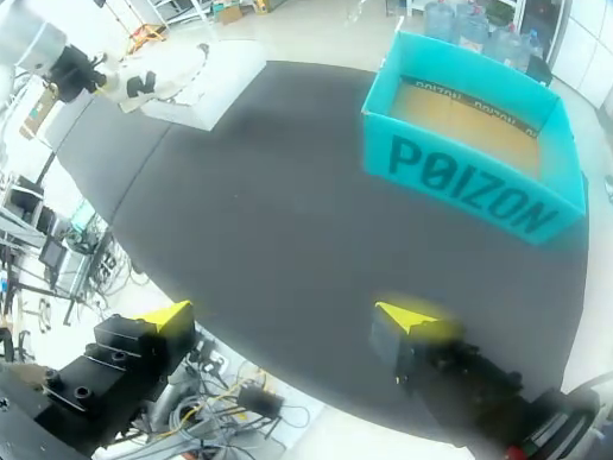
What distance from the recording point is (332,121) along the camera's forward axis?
0.515m

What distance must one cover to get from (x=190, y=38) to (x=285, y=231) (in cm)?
380.6

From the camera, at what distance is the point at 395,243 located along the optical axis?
1.343 ft

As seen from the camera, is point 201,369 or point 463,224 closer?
point 463,224

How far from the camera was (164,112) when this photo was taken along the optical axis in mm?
605

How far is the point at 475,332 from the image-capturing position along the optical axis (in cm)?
33.0

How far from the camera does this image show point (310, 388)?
0.360m

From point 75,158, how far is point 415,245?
55.93 inches

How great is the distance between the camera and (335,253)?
1.395 feet

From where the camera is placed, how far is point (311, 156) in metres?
0.495

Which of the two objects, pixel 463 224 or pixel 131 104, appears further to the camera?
pixel 131 104

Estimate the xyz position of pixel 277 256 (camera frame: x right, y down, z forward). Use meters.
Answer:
(-0.052, 0.047, 0.444)

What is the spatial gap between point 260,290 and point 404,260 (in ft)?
0.828

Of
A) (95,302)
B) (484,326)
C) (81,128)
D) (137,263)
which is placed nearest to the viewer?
(484,326)

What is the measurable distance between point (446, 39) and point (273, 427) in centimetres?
295.1

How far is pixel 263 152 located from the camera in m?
0.525

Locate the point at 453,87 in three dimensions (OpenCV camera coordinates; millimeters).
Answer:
(349, -319, 438)

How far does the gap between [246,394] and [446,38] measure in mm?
2898

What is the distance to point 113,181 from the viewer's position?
0.635 m

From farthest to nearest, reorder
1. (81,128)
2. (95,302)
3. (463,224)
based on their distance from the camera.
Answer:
(95,302), (81,128), (463,224)

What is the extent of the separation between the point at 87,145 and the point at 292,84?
1.024 metres

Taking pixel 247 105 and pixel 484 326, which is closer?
pixel 484 326

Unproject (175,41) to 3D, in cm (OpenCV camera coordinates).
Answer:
(-200.0, -294.7, 268.6)
